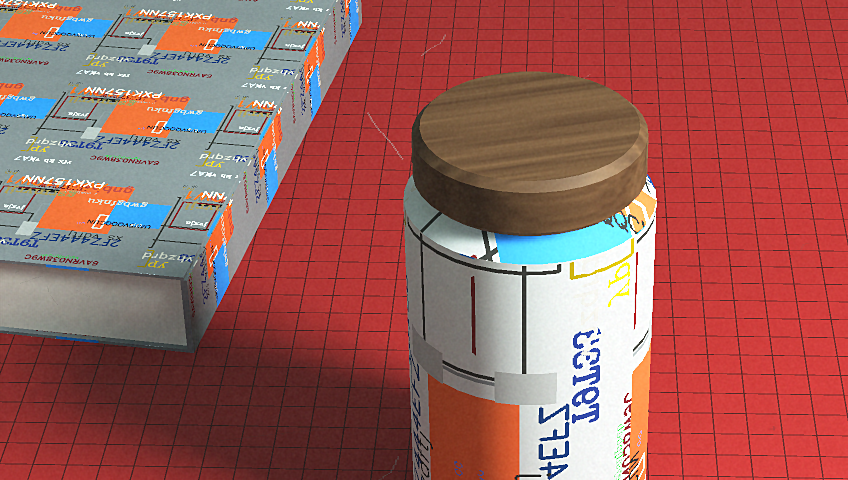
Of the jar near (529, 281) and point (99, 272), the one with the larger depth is point (99, 272).
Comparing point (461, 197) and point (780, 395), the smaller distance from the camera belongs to point (461, 197).
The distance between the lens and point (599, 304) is 0.514 metres.
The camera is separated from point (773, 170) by 0.723 metres.
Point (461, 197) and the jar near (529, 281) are 0.025 metres apart.
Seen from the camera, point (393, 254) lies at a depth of 0.686 metres.
